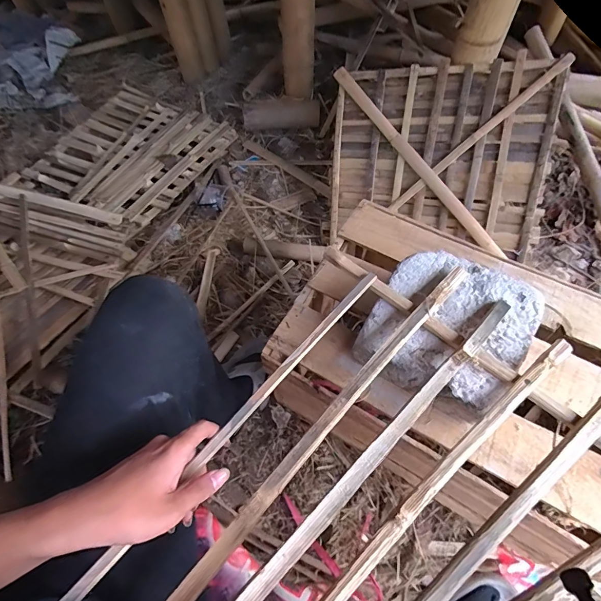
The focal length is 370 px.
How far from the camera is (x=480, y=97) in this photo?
87.9cm

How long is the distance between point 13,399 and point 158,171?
75.3 centimetres

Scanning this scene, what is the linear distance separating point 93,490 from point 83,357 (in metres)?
0.15

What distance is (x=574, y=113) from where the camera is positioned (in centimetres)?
103.6

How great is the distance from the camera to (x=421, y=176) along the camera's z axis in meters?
0.94

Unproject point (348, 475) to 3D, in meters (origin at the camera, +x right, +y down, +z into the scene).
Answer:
(0.047, 0.171, 0.364)

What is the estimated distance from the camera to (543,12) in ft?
4.04

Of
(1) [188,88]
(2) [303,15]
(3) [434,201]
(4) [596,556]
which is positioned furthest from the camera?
(1) [188,88]

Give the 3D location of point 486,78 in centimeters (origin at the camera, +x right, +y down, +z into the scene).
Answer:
(44.1, -52.7, 87.4)

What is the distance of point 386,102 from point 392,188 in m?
0.22

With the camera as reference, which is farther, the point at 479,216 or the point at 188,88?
the point at 188,88

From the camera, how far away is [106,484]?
0.31 m

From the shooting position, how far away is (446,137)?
916 millimetres

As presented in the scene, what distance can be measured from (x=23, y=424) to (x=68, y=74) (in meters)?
1.43

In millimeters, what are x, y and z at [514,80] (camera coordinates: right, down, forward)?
(491, -506, 847)

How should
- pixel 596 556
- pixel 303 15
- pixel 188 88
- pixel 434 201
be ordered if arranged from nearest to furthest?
pixel 596 556 < pixel 434 201 < pixel 303 15 < pixel 188 88

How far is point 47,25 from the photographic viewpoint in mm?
1424

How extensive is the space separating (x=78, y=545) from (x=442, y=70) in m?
1.09

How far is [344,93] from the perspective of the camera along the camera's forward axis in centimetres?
100.1

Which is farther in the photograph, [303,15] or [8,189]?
[303,15]

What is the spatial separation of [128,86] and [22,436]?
132.6 cm

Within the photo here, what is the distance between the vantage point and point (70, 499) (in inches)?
11.71
